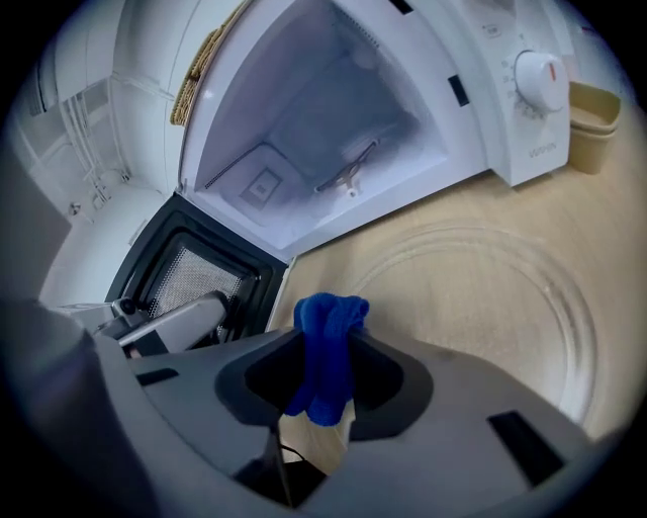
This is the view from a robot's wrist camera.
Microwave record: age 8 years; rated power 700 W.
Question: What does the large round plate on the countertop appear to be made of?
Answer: The plate appears to be made of clear glass.

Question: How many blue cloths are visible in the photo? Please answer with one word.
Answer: One

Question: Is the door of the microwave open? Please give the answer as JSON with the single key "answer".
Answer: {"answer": "yes"}

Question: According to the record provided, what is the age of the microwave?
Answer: 8 years

Question: Tell me the distance from the camera to the cloth at (325, 333). Give it in inches.
Answer: 3.7 inches

